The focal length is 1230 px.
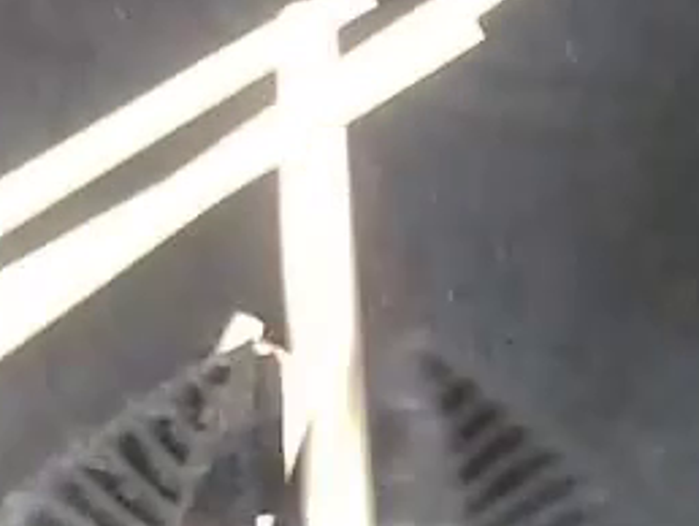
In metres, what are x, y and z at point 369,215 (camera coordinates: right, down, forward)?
(0.003, -0.007, 0.178)

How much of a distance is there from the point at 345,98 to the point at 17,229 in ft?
0.177

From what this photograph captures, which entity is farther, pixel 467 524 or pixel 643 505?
pixel 643 505

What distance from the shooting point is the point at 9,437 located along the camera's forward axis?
0.190 meters

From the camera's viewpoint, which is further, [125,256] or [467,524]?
[125,256]

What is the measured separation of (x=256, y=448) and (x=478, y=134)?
69 millimetres

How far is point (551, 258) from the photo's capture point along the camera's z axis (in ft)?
0.572

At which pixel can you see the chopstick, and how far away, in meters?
[331,210], 0.178 meters

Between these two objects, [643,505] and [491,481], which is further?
[643,505]

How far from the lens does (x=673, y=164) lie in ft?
0.559

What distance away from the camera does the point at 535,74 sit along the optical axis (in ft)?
0.567

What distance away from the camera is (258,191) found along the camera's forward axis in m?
0.181

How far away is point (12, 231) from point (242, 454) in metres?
0.082

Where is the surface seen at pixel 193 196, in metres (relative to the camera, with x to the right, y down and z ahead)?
(-0.023, -0.010, 0.182)

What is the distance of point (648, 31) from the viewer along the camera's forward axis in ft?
0.556

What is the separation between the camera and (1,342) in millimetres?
188

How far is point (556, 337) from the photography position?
0.175 meters

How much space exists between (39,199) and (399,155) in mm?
55
